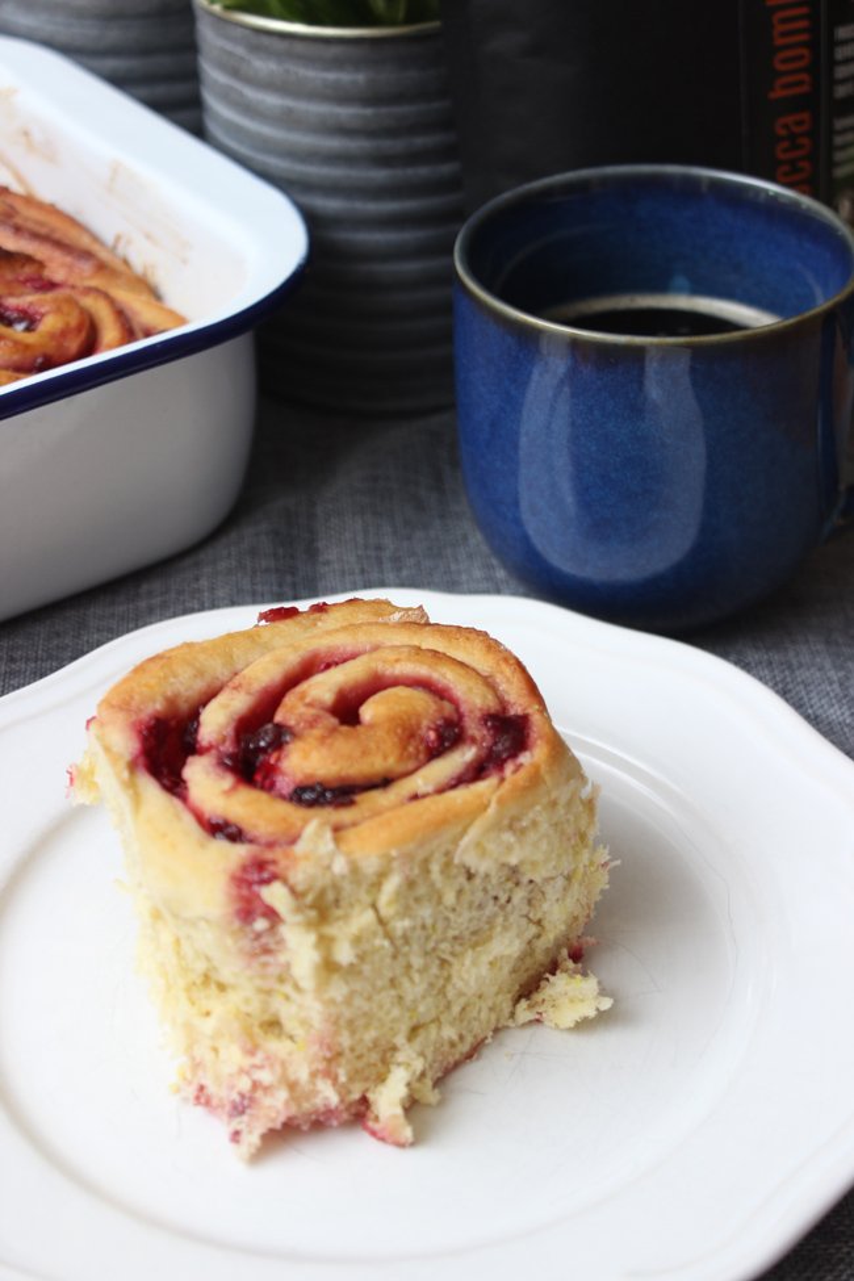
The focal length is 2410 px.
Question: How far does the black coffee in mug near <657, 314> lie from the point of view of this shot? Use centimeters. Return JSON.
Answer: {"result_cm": 50}

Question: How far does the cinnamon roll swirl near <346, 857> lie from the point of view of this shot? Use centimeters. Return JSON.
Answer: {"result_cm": 36}

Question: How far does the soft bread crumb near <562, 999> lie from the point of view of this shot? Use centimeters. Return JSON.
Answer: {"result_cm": 39}

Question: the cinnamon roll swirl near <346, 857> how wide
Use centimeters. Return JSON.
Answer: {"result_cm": 7}

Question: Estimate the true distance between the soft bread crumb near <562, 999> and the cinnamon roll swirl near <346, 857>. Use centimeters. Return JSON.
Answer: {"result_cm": 5}

